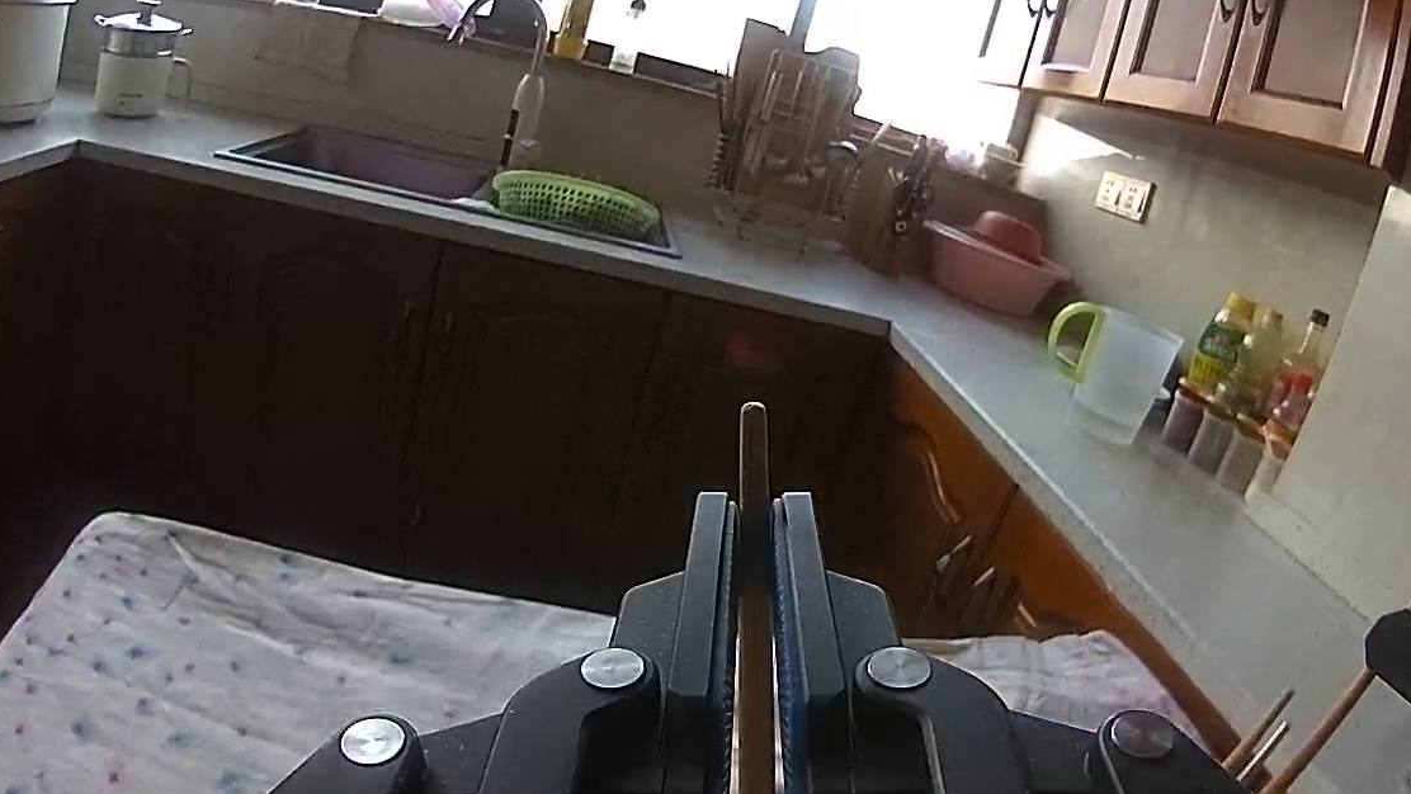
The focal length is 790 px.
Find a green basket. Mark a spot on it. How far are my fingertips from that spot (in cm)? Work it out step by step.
Where the fingertips would meet: at (752, 522), depth ≈ 13.1 cm
Green basket: at (574, 199), depth ≈ 126.2 cm
Forward = object depth - fingertip depth = 126.2 - 13.1 = 113.1 cm
Right of the fingertips ≈ -29.7 cm
Down from the fingertips ≈ -23.0 cm
Straight-line distance = √(forward² + right² + down²) = √(113.1² + (-29.7)² + (-23.0)²) = 119.2 cm
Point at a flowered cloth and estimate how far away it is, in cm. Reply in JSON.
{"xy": [149, 694], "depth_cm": 27.6}
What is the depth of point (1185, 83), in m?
1.067
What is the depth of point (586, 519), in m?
1.267
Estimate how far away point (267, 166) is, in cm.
110.2
